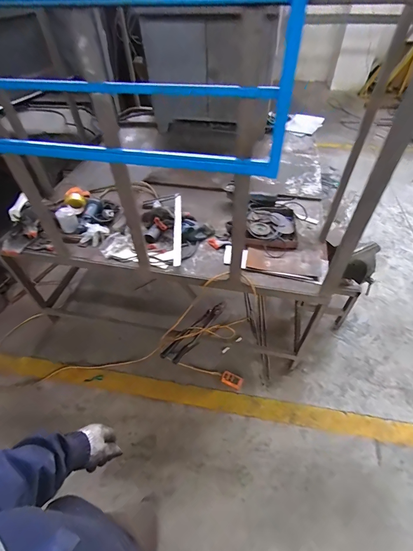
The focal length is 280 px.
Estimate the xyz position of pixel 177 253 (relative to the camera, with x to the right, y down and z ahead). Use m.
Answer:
(-0.133, -0.103, 1.292)

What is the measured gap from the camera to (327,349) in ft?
5.973

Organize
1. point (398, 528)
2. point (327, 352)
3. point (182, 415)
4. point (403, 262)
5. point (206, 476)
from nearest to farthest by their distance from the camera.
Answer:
point (398, 528) < point (206, 476) < point (182, 415) < point (327, 352) < point (403, 262)

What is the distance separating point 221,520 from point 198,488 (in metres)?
0.153

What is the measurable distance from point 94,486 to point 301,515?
2.908 ft

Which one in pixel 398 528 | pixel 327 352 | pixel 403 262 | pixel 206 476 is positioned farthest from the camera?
pixel 403 262

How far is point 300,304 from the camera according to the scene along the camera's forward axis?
5.881 ft

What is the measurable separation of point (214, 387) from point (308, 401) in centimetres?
51.6

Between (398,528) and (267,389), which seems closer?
(398,528)

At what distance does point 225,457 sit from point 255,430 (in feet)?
0.691

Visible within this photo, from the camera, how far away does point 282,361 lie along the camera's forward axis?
1.669 metres

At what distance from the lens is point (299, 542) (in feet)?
3.658

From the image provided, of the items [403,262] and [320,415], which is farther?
[403,262]

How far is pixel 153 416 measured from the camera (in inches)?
57.59

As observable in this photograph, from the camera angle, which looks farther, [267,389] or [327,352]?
[327,352]

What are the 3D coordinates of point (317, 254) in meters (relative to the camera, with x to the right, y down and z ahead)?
(0.499, -0.096, 1.273)

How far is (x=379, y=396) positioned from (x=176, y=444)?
1.121m

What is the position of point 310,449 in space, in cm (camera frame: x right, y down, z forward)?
(51.3, 85.8, 139.1)

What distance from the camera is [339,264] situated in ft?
3.215

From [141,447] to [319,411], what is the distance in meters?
0.934

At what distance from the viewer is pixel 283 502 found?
4.010 ft

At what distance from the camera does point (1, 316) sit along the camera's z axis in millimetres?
2042

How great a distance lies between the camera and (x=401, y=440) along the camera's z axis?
1.389 m
